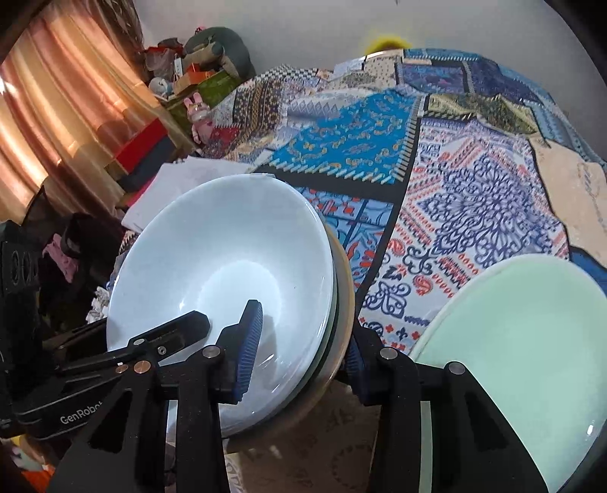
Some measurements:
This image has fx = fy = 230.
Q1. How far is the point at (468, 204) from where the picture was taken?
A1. about 15.7 centimetres

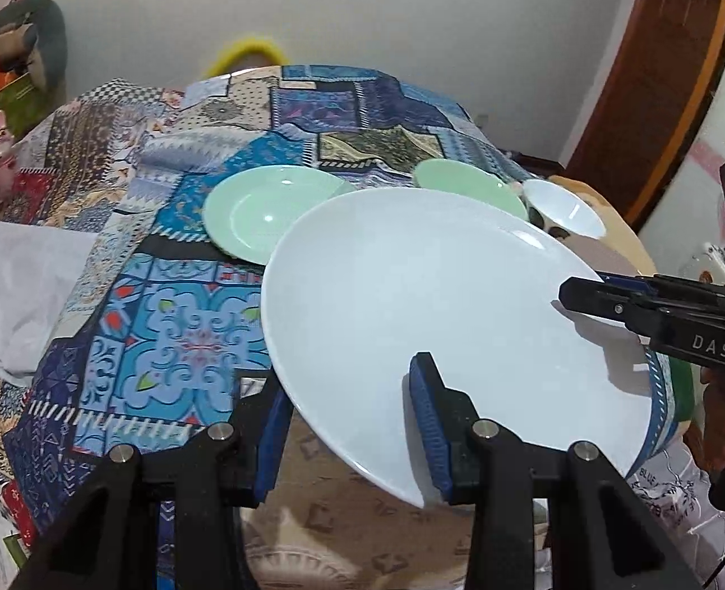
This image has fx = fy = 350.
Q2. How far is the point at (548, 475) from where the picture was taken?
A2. about 6.5 centimetres

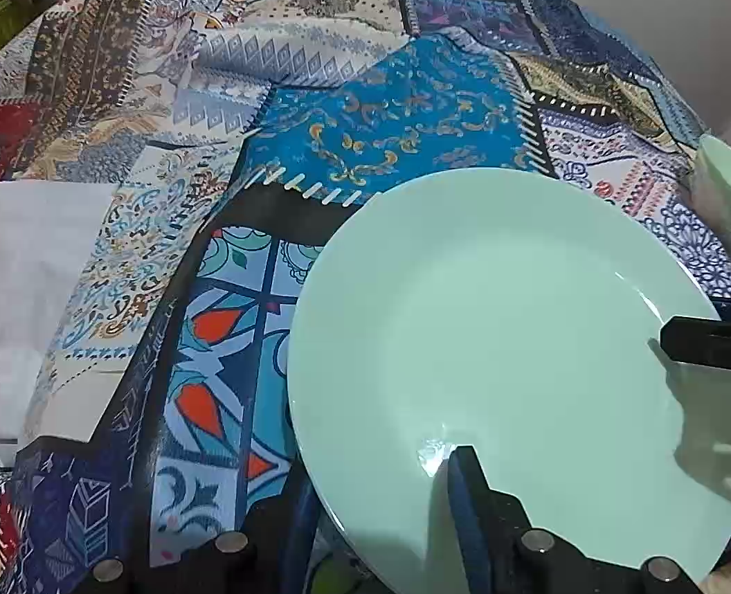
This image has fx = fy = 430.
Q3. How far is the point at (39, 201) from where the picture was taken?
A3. about 31.2 centimetres

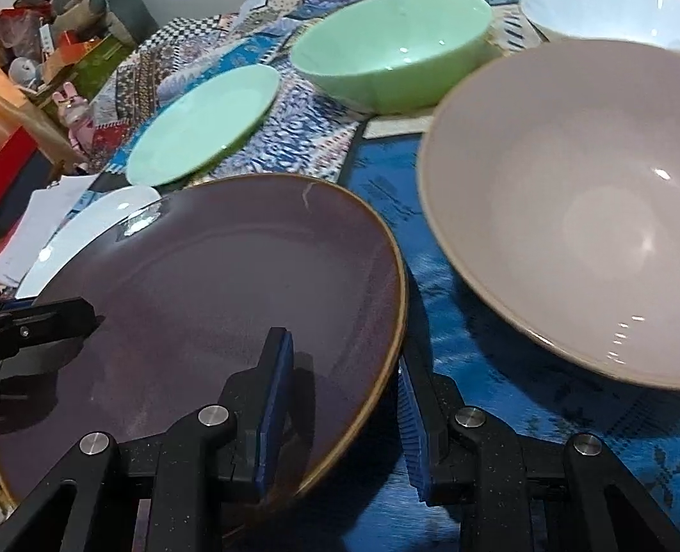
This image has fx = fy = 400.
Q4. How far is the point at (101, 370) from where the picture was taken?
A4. about 15.0 centimetres

